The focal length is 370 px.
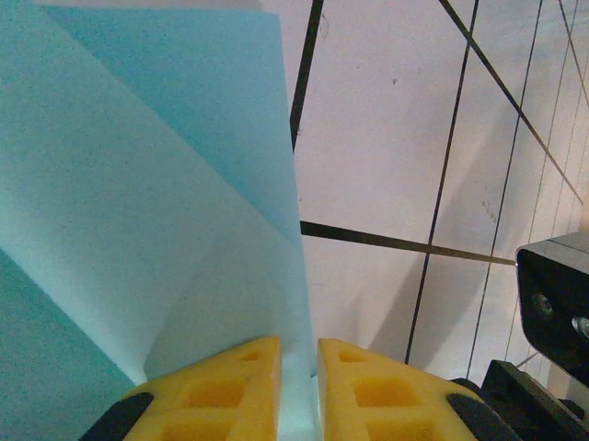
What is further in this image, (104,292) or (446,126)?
(446,126)

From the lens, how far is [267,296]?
9.1 centimetres

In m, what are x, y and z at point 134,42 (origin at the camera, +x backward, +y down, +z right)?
(-0.064, -0.032, -0.028)

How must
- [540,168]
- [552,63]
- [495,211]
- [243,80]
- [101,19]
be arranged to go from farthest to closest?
1. [540,168]
2. [552,63]
3. [495,211]
4. [243,80]
5. [101,19]

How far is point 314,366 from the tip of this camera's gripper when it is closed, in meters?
0.02

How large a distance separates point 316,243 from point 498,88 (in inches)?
6.56

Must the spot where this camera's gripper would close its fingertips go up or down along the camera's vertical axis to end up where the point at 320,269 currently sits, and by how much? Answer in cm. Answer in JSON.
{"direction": "up", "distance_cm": 1.9}

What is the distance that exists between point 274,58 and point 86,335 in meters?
0.07

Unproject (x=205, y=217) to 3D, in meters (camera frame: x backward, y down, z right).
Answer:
(-0.077, -0.001, -0.018)

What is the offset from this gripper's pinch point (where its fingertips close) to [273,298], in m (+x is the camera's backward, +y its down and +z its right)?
(0.001, -0.015, -0.006)

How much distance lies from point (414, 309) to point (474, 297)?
0.278ft

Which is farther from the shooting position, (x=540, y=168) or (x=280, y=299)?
(x=540, y=168)

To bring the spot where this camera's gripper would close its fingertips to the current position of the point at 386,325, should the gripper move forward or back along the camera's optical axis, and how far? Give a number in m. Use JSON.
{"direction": "forward", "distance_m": 0.058}

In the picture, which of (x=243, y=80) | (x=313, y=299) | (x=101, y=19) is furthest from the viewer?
(x=313, y=299)

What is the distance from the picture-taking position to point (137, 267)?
6.8cm

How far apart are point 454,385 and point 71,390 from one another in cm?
6.9

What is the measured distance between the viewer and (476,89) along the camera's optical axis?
0.18 metres

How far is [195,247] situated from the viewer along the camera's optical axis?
7.6 centimetres

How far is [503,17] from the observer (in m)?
0.20

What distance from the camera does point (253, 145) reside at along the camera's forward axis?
0.09 m

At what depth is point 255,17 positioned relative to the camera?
8.4cm

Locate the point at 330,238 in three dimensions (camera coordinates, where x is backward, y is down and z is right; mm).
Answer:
(-116, 5, 12)

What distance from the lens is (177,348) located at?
0.08 m

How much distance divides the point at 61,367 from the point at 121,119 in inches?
1.74

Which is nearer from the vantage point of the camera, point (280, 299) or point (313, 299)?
point (280, 299)

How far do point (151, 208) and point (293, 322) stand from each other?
5.0 centimetres

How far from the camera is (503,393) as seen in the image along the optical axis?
5.90 inches
